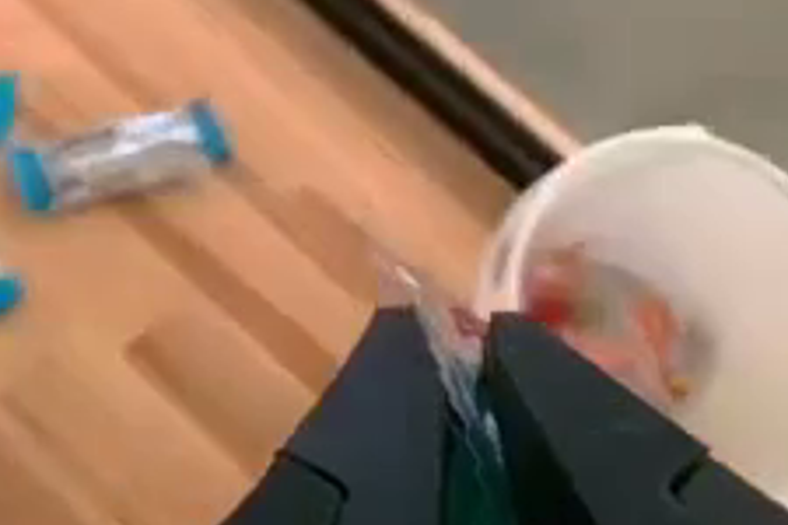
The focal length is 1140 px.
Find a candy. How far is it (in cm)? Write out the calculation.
Location: (145, 152)
Opposite edges: (15, 185), (222, 133)
Apparent span = √((222 − 15)² + (185 − 133)²) = 213 px
True span ≈ 9.0 cm
Depth = focal length × true span ÷ apparent span = 1140 × 9.0 ÷ 213 = 48.2 cm
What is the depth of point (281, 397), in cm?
47.8
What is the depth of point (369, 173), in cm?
53.2
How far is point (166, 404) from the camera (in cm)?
46.5
